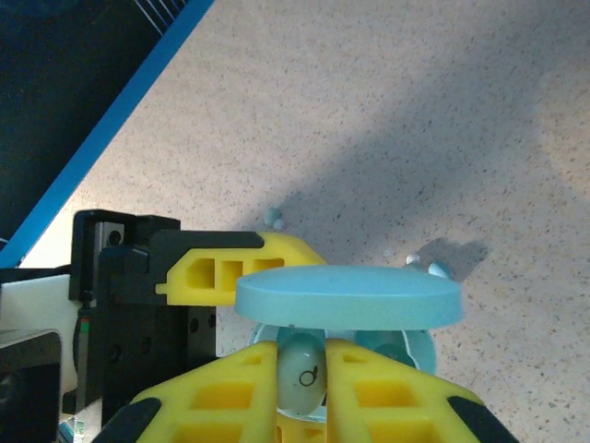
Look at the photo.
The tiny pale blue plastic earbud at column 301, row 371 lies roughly 9mm from the fingertips.
